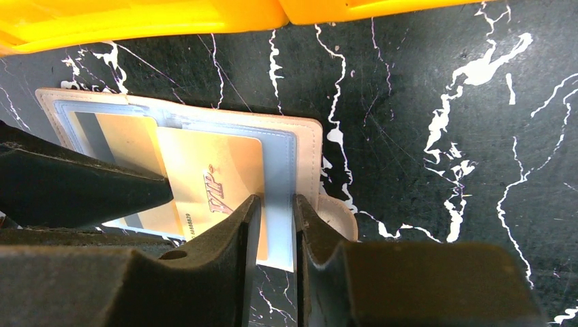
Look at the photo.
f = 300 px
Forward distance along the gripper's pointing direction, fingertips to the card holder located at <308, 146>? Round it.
1 cm
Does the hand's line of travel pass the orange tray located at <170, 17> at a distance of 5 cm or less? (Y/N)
N
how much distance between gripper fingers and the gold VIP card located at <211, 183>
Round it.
4 cm
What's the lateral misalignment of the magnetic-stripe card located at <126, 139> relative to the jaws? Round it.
left: 8 cm
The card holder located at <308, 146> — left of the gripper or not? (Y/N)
N
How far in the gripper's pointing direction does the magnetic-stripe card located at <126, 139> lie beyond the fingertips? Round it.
3 cm
